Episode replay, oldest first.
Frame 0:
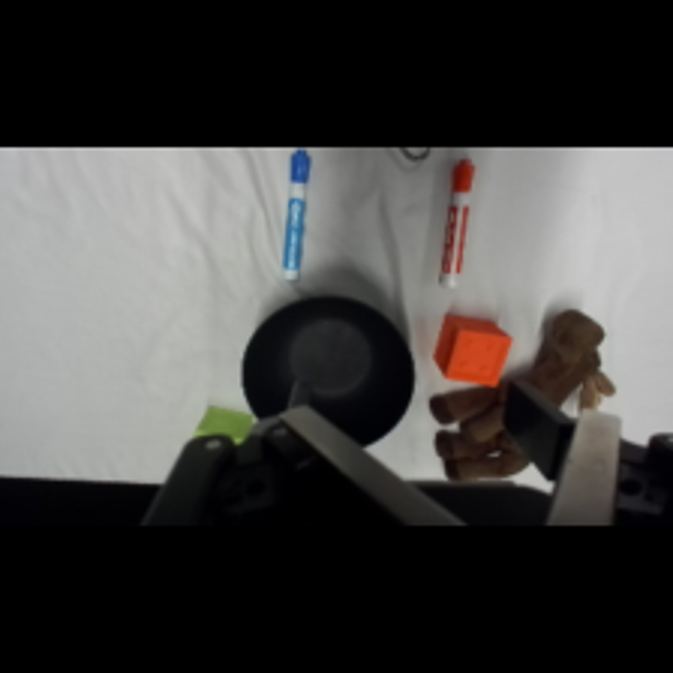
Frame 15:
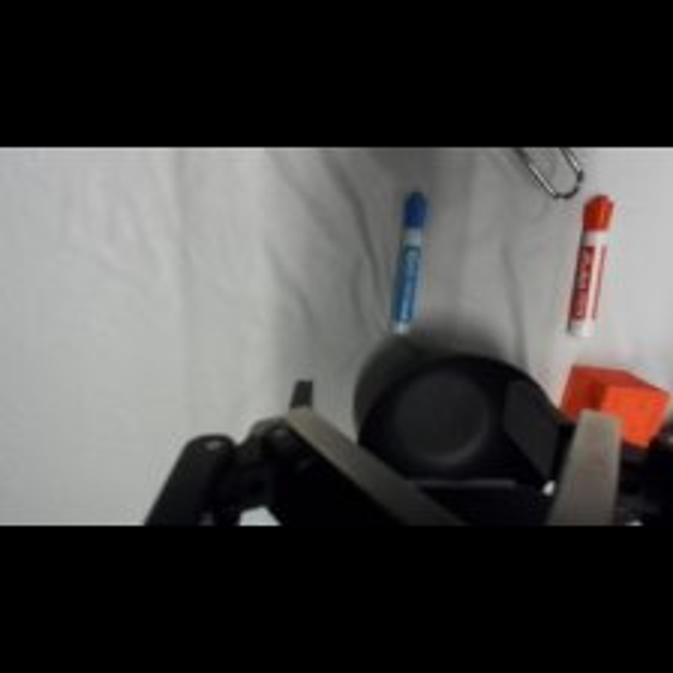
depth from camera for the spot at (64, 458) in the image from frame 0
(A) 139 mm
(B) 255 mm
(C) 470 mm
(C)
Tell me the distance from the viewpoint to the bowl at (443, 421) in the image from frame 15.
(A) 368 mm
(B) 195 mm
(A)
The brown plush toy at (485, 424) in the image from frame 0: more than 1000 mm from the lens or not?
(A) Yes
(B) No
(B)
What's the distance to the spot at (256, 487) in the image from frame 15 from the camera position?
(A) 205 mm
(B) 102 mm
(B)
